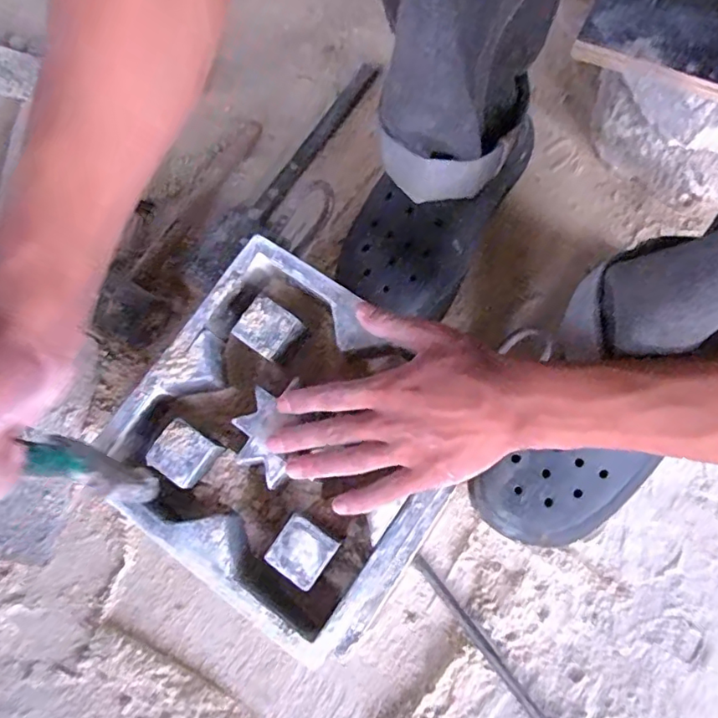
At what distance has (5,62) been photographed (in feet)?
2.18

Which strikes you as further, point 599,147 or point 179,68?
point 599,147

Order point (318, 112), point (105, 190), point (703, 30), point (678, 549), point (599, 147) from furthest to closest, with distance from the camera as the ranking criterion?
point (318, 112) → point (599, 147) → point (678, 549) → point (703, 30) → point (105, 190)

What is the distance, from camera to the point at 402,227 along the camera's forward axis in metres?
0.49

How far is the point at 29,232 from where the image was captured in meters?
0.24

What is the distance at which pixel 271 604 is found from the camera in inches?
14.92

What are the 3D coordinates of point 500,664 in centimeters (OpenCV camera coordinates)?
(11.8, 25.7, 46.7)

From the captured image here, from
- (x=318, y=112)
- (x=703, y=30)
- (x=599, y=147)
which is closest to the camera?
(x=703, y=30)

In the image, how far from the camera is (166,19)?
0.28m

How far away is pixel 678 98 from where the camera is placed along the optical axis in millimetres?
456

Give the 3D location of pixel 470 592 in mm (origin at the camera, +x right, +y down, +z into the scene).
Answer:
(97, 204, 484)

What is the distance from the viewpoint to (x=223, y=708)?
47.7cm

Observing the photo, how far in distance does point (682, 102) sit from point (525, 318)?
21.5cm

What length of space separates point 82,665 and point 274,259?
401 mm

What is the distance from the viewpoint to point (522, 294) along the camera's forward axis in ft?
1.77

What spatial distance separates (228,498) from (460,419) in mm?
190

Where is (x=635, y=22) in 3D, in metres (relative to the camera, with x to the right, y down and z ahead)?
(0.218, -0.266, 0.439)

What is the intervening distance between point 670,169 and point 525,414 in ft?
1.07

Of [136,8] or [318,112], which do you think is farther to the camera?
[318,112]

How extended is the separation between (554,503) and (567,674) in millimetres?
153

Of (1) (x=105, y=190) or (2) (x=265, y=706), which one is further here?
(2) (x=265, y=706)

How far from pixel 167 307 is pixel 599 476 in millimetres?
436

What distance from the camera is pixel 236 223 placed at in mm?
591
